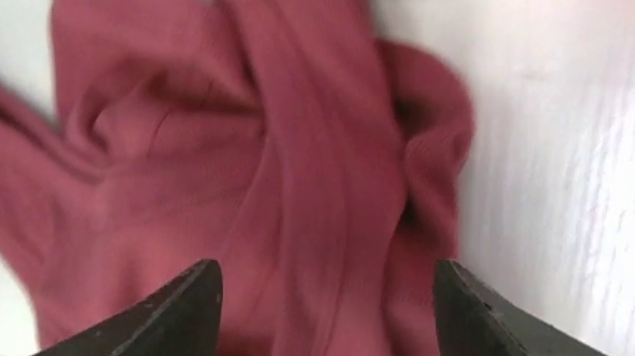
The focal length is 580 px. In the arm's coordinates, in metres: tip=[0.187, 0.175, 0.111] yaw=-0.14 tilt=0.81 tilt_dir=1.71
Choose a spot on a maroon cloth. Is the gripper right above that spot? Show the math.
Maroon cloth: pixel (244, 129)
Going straight down, the gripper lands at: (361, 243)
Error right in the image ≈ -0.055 m
Error up in the image ≈ 0.037 m
Image right, in the arm's axes = (cos(yaw), sin(yaw)) = (cos(-0.14), sin(-0.14)) = (0.990, -0.140)
Image up, in the arm's axes = (-sin(yaw), cos(yaw)) = (0.140, 0.990)
Move = error right · image right + error up · image up = -0.055 · (0.990, -0.140) + 0.037 · (0.140, 0.990) = (-0.049, 0.044) m
New position = tip + move = (0.187, 0.175) + (-0.049, 0.044) = (0.138, 0.219) m
Length of the move = √((-0.049)² + 0.044²) = 0.066 m
Lined up (within 0.02 m)? 0.066 ≥ 0.02, so no
